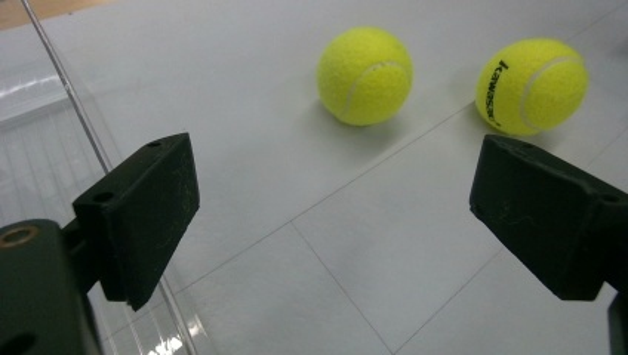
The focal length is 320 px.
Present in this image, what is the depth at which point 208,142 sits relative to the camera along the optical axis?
22.9cm

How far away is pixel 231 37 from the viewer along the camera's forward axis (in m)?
0.296

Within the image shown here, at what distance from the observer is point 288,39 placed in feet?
0.979

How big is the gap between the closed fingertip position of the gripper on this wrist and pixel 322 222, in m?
0.098

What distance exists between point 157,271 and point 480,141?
9.45 inches

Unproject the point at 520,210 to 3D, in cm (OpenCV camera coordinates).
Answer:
(5.1, 0.8, 7.9)

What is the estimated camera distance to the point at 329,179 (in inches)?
8.57

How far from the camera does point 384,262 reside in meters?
0.189

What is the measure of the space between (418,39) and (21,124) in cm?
33.5

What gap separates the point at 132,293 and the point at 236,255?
0.390 ft

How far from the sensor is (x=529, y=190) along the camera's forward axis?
76mm

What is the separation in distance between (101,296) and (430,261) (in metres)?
0.184

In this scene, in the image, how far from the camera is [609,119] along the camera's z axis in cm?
26.6

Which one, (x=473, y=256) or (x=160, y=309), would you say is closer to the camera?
(x=160, y=309)

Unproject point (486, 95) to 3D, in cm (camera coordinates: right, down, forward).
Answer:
(12.3, -5.9, 22.7)

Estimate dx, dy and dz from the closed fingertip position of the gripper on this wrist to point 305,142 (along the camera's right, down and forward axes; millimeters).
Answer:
(-11, -21, 126)

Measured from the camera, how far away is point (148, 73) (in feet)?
0.869

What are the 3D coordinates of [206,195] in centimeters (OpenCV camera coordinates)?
(-6.9, 1.2, 20.5)

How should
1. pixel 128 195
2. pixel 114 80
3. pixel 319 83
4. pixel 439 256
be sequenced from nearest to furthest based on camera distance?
pixel 128 195 < pixel 439 256 < pixel 319 83 < pixel 114 80

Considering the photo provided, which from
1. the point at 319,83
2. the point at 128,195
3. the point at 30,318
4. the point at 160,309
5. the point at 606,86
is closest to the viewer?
the point at 30,318

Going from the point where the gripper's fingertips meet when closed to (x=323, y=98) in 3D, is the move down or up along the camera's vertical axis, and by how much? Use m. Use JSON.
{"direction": "up", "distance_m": 0.050}

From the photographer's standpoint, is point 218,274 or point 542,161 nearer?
point 542,161

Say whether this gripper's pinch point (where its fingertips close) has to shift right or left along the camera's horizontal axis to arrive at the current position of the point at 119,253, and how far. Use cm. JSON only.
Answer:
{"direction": "left", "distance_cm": 4.4}

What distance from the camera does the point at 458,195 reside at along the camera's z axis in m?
0.216

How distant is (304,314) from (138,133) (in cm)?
17.1

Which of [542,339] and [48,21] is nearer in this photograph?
[542,339]

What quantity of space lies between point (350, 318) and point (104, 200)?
0.142 meters
